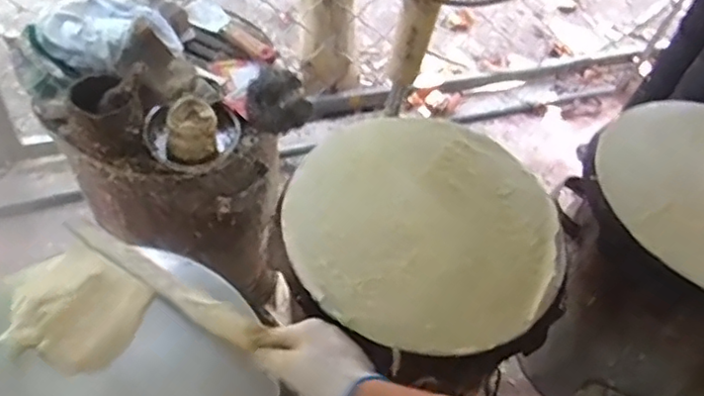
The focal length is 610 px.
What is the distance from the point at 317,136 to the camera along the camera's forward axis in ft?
6.720

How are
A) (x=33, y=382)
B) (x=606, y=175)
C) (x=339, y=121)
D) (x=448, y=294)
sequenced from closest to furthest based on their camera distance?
(x=33, y=382)
(x=448, y=294)
(x=606, y=175)
(x=339, y=121)

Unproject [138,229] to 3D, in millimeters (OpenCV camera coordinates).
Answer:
(-359, 52, 1021)

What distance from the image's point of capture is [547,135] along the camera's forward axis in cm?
208.8

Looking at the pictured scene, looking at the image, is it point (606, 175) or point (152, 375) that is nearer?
point (152, 375)

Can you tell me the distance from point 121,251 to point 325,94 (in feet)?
4.555

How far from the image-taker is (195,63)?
39.39 inches

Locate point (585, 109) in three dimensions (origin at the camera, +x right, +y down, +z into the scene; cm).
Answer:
(84.5, -32.0, 218.8)

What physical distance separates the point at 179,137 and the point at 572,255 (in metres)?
0.652

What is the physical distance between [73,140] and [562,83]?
1.851 m

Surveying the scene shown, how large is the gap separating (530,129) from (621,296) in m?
1.268

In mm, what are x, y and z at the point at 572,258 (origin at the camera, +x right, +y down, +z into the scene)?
(368, 102, 1013)

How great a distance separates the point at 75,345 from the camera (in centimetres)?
65.3

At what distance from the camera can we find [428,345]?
707 mm

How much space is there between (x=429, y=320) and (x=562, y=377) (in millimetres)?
494

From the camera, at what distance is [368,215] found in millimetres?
805

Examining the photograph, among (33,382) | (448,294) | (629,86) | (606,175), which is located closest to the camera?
(33,382)

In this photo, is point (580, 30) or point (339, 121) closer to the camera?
point (339, 121)

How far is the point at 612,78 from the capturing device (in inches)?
90.94

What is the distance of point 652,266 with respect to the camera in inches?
32.83

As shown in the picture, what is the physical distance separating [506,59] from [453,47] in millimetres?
244

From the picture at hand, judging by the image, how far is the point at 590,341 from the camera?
1007mm

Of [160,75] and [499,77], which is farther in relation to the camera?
[499,77]
